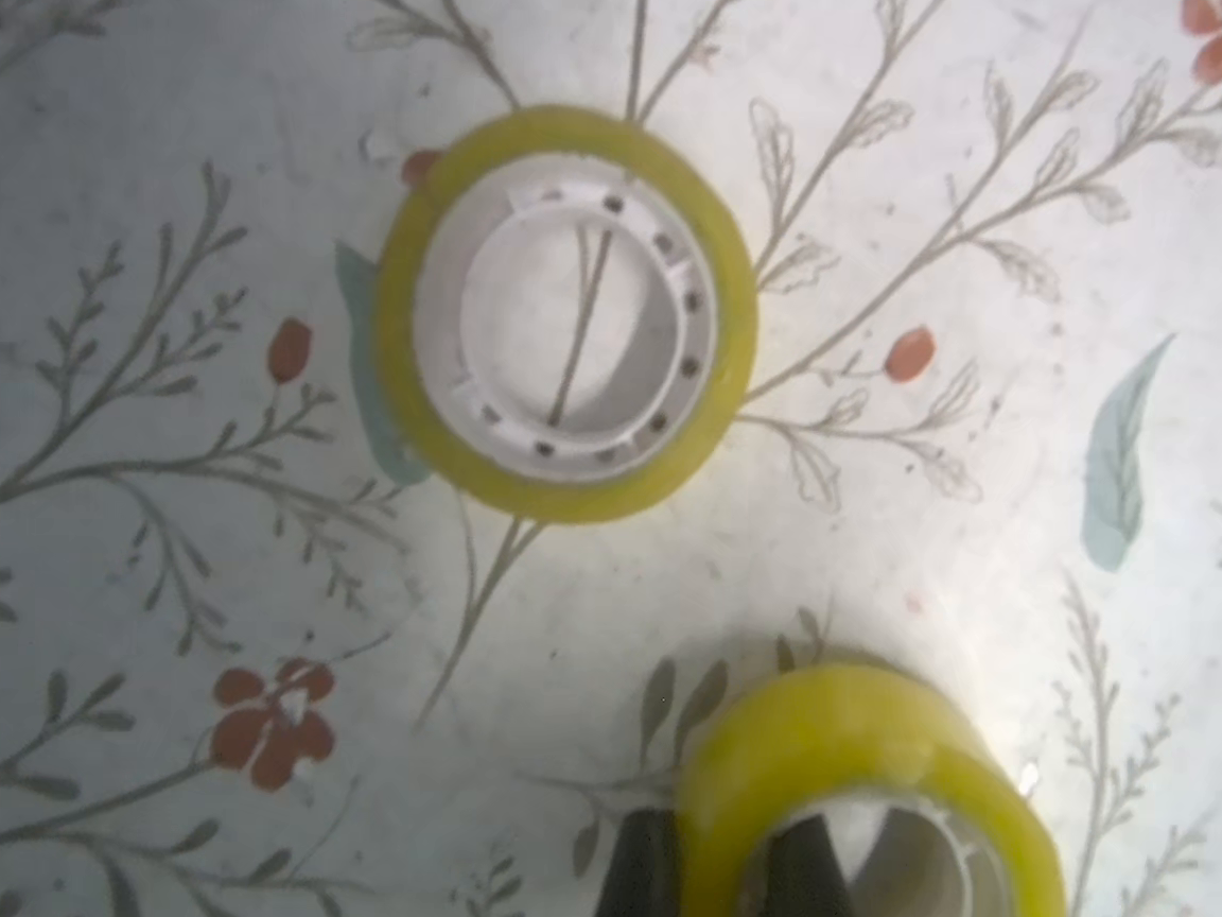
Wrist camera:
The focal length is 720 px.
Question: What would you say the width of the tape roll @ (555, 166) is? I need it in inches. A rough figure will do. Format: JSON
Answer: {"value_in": 2}

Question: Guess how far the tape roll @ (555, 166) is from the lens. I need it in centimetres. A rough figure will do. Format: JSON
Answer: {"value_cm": 10}

